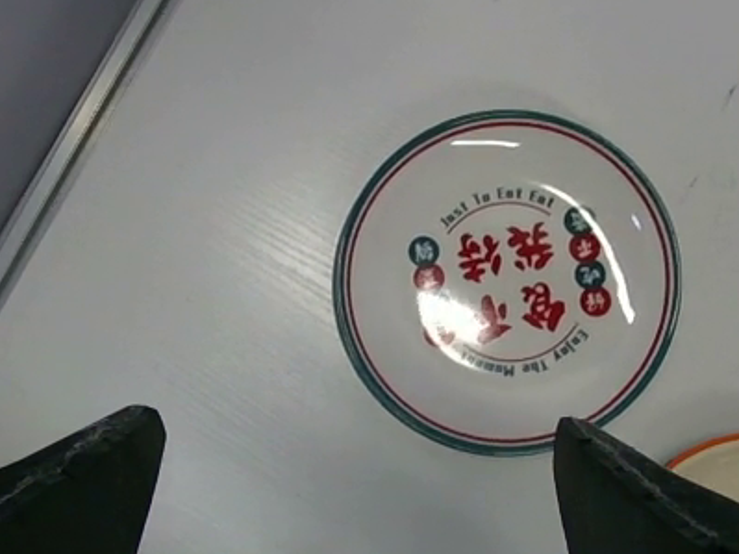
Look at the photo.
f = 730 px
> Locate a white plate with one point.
x=506, y=280
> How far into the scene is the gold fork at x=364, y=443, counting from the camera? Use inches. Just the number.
not in this picture
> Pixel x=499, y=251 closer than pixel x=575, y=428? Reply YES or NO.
NO
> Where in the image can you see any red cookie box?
red cookie box not visible
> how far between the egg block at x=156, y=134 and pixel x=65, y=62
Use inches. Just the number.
egg block not visible
